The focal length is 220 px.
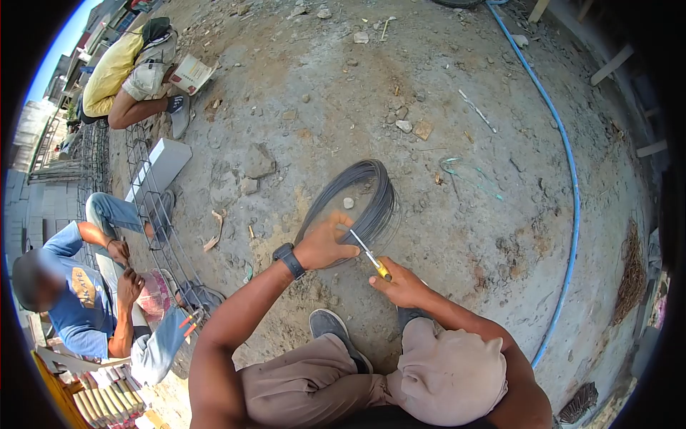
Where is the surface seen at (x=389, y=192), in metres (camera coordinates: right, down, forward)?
(0.103, -0.059, 0.481)

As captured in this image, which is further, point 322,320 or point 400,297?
point 322,320

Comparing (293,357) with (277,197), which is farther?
(277,197)

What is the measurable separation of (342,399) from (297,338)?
351mm

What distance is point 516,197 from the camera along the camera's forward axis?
1.872ft

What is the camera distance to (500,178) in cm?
58.6

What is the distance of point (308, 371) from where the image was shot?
13.11 inches

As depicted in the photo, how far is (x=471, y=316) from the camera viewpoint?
34.3 cm

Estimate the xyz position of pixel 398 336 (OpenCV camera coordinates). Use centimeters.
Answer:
(16.7, 35.7, 58.2)

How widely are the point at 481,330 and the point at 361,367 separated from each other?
374 mm

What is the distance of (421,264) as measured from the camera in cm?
60.8

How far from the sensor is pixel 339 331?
1.917ft

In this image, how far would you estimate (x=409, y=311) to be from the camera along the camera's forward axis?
21.52 inches

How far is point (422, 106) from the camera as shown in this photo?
25.94 inches

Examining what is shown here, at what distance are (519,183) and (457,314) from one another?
540 mm

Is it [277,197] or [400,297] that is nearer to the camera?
[400,297]

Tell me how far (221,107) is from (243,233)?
0.64 meters

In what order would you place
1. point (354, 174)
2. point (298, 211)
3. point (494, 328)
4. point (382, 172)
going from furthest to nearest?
point (298, 211), point (354, 174), point (382, 172), point (494, 328)

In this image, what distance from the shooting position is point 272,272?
0.36 meters

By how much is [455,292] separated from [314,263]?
45.3cm

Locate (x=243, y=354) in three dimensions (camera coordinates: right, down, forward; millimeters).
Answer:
(-424, 577, 734)

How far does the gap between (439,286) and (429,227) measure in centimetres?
18.0

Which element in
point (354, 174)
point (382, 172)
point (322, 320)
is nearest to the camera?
point (382, 172)
